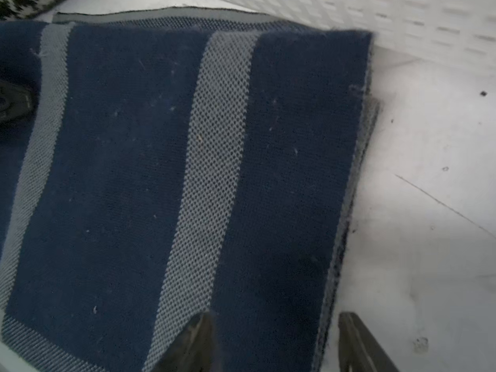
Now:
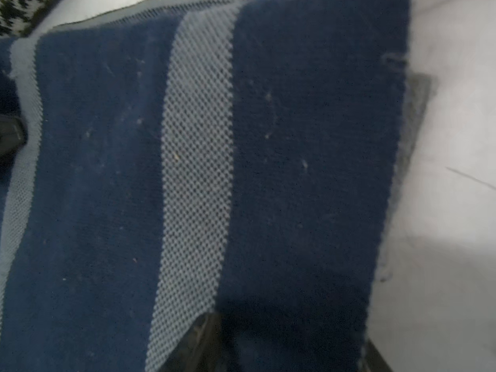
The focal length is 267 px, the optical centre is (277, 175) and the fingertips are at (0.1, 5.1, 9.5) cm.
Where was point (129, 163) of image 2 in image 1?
[160, 139]
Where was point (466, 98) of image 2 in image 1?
[412, 130]
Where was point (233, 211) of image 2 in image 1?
[240, 181]
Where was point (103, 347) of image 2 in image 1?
[121, 285]
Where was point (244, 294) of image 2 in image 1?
[245, 240]
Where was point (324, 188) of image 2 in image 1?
[308, 168]
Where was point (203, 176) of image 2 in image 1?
[219, 154]
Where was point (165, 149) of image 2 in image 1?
[191, 131]
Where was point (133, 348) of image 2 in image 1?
[149, 284]
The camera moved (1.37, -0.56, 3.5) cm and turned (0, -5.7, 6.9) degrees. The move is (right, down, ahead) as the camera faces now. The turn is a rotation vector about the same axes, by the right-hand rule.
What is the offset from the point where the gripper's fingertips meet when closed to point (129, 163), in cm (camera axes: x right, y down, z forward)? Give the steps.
Match in image 1: (160, 139)
Lens distortion: small
With the camera's turn undone = (160, 139) rotated by (0, 5.7, -6.9) degrees = (187, 153)
Disparity in x = 187 - 129 = 58 px
Pixels from centre = 187 - 277 = -90 px
Depth = (focal length * move right - pixels from centre * move ahead) / disparity = (267 * 1.37 - (-90) * 3.5) / 58 = (365.79 - (-315)) / 58 = 680.79 / 58 = 11.7 cm
Right of the camera = (x - centre x) * depth / focal length = (129 - 277) * 11.7 / 267 = -6.5 cm
Down from the camera = (y - centre y) * depth / focal length = (163 - 175) * 11.7 / 267 = -0.5 cm
From the fingertips = (right, down, depth) - fingertips = (-6.5, -0.5, 11.7) - (0.1, 5.1, 9.5) = (-6.6, -5.6, 2.2) cm
Would the fingertips close on that exact spot? no
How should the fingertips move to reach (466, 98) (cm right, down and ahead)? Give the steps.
Match in image 1: (412, 130)
Lens distortion: small
With the camera's turn undone = (412, 130) rotated by (0, 5.7, -6.9) degrees = (440, 109)
Disparity in x = 440 - 466 = -26 px
Pixels from centre = 440 - 277 = 163 px
Depth = (focal length * move right - pixels from centre * move ahead) / disparity = (267 * 1.37 - 163 * 3.5) / (-26) = (365.79 - 570.5) / (-26) = -204.71 / (-26) = 7.9 cm
Right of the camera ≈ 5.6 cm
Down from the camera ≈ -2.1 cm
From the fingertips = (right, down, depth) - fingertips = (5.6, -2.1, 7.9) - (0.1, 5.1, 9.5) = (5.5, -7.2, -1.6) cm
Would the fingertips close on that exact spot? no
